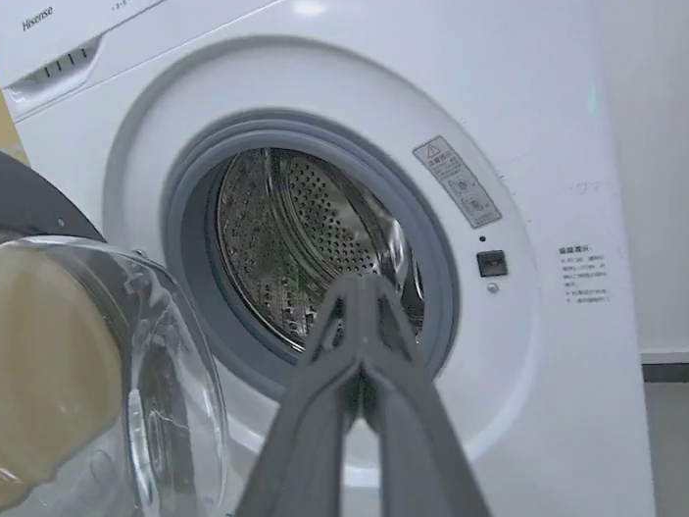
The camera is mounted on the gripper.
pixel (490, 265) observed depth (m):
0.40
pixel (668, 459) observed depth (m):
0.72
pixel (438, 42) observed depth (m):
0.33
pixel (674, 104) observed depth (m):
0.69
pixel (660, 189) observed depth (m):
0.74
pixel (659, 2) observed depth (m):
0.65
